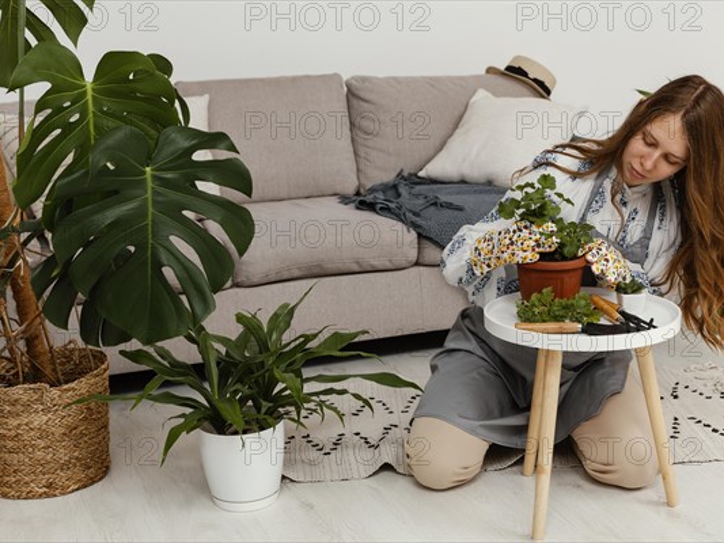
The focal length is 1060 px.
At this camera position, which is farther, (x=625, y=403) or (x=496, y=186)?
(x=496, y=186)

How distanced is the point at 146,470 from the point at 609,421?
116cm

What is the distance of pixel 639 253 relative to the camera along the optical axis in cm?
263

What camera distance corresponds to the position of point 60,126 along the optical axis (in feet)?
7.32

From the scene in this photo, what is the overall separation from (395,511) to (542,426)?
1.39 feet

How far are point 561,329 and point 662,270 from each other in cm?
56

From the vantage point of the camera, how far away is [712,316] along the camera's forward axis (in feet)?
8.21

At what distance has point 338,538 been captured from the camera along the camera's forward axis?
234 cm

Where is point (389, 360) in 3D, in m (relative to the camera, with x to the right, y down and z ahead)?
(0.09, 0.29, 3.51)

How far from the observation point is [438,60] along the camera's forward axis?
4621 millimetres

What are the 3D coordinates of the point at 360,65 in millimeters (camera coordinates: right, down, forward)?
(-6, -868, 4489)

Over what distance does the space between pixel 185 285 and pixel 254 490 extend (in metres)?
0.58

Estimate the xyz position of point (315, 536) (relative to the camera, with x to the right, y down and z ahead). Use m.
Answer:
(-0.10, 0.59, 2.35)

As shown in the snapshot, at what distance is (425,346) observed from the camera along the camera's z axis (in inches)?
144

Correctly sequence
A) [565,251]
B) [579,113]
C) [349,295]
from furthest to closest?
[579,113] > [349,295] > [565,251]

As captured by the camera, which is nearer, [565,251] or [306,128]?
[565,251]

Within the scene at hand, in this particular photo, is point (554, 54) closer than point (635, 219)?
No

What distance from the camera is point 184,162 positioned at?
2.19 metres

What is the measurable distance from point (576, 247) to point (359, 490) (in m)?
0.80

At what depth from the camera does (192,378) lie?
8.33 ft

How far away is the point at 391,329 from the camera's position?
11.3ft

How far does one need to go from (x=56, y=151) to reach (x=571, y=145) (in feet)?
4.03

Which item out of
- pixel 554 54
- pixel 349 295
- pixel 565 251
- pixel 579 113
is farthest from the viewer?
pixel 554 54
